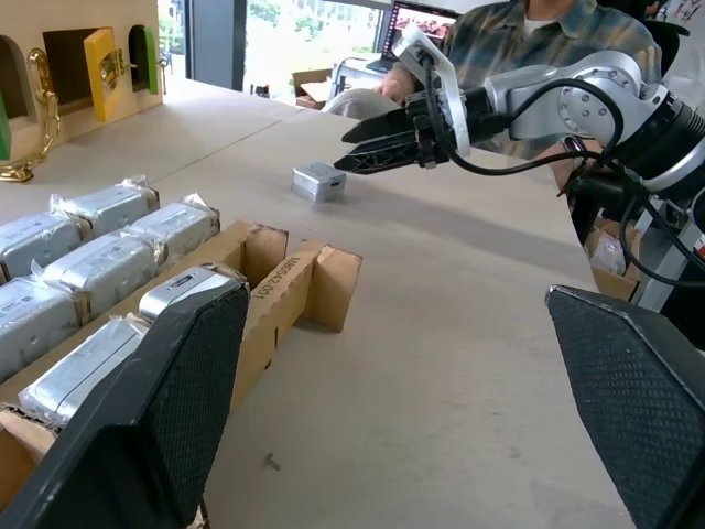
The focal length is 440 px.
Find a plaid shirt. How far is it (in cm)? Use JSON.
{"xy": [486, 44], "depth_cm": 100.1}
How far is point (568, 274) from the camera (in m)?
0.36
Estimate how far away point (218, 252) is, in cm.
24.3
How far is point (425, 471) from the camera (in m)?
0.20
